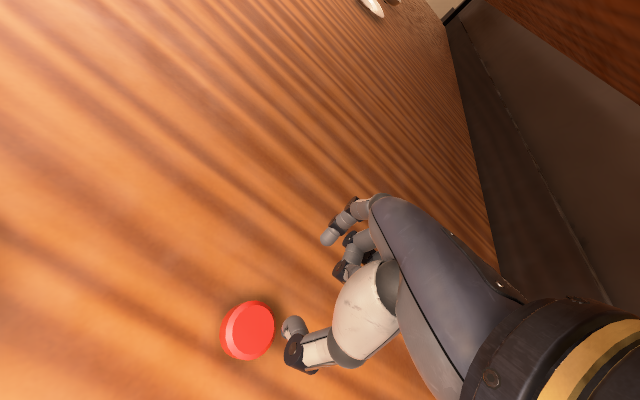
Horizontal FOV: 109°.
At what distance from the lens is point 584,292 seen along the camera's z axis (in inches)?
18.35

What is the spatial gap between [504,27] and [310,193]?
2.336 m

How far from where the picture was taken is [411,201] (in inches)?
19.22

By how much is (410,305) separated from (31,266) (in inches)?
9.05

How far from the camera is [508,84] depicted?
122.1 cm

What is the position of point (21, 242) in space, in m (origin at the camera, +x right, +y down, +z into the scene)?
(-0.196, 0.028, 0.151)

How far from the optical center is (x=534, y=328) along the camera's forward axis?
2.04 inches

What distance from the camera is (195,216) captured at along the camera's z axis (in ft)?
0.727

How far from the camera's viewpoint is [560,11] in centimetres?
61.4

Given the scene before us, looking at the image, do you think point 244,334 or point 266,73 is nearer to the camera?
point 244,334

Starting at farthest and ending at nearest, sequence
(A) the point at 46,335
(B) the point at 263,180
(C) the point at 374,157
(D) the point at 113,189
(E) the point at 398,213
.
(C) the point at 374,157 → (B) the point at 263,180 → (D) the point at 113,189 → (A) the point at 46,335 → (E) the point at 398,213

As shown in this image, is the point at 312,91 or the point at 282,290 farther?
the point at 312,91

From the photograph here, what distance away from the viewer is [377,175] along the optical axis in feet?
1.480

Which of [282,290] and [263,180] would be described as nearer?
[282,290]

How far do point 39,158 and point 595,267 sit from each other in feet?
3.032

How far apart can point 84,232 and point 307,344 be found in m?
0.183

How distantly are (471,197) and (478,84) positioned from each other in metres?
1.010

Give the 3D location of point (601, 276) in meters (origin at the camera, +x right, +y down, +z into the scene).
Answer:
(0.618, 0.168, 0.505)

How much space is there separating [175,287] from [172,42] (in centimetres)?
29.9

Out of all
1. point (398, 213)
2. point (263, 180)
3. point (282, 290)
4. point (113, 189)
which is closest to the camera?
point (398, 213)

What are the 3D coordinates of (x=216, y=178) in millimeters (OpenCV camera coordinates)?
(-113, -23, 251)

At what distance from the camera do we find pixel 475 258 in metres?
0.086

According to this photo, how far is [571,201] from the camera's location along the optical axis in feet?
2.109
